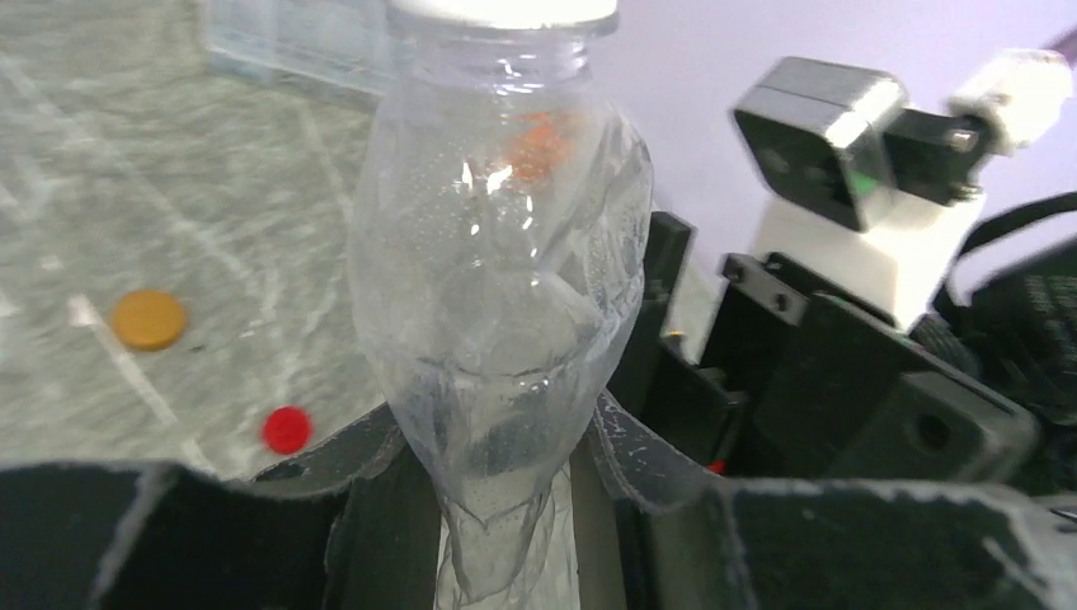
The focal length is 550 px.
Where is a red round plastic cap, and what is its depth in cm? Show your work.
Position in the image: (290, 428)
Opposite edges: (269, 447), (305, 412)
Apparent size = sqrt((305 - 269)**2 + (447 - 412)**2) = 50 px
Actual size ~ 3.2 cm
Distance = focal length * actual size / apparent size = 550 * 3.2 / 50 = 35.2 cm
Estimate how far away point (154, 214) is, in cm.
38.3
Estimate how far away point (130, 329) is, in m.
0.339
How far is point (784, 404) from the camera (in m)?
0.168
